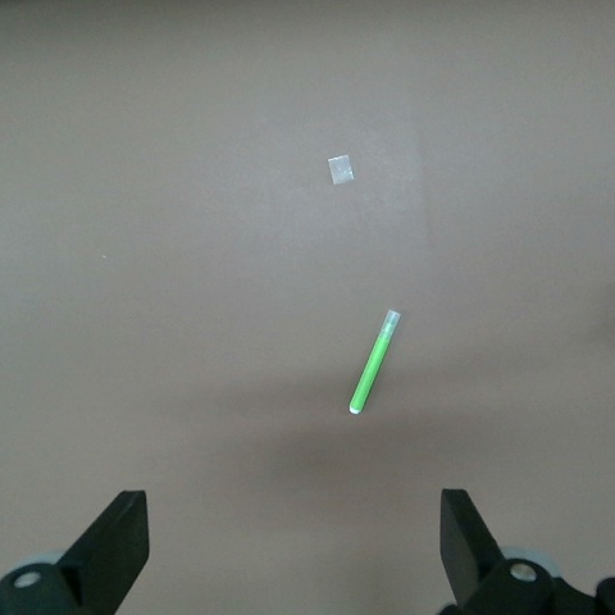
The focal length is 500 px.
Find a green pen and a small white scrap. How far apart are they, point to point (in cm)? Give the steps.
Green pen: at (376, 359), depth: about 58.7 cm
Small white scrap: at (338, 165), depth: about 57.6 cm
Gap in the image plane: about 23.0 cm
Depth gap = 58.7 - 57.6 = 1.1 cm
Straight-line distance = sqrt(gap in the image plane^2 + depth gap^2) = sqrt(23.0^2 + 1.1^2) = 23.0 cm
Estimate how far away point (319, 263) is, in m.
0.588
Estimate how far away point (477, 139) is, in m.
0.566
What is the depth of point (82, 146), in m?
0.586
